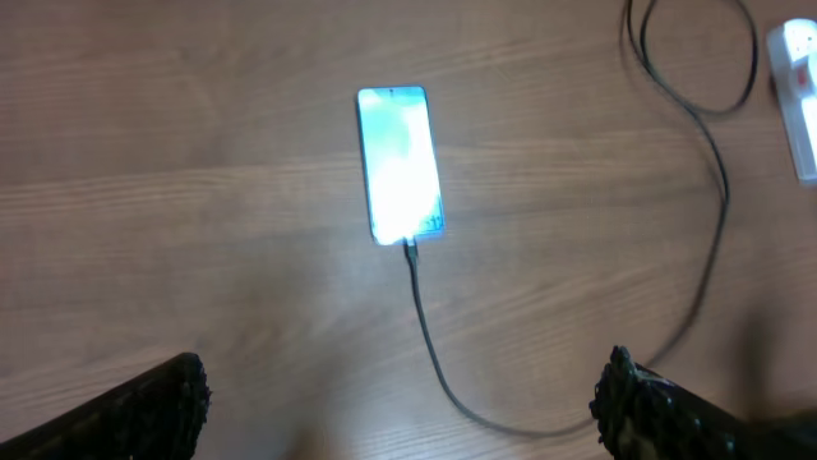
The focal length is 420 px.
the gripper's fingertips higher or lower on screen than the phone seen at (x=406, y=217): lower
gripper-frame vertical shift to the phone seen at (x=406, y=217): down by 11 cm
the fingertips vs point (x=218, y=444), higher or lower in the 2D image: higher
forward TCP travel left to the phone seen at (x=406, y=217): 32 cm
